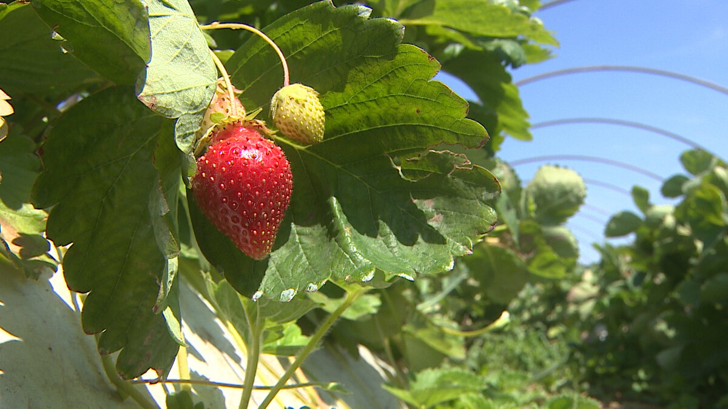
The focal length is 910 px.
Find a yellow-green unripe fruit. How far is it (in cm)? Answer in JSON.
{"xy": [298, 113], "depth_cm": 25.3}
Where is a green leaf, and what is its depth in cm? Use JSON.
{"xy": [110, 223], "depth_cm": 25.2}
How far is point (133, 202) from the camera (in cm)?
25.3
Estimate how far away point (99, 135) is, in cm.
25.7
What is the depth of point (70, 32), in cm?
23.9
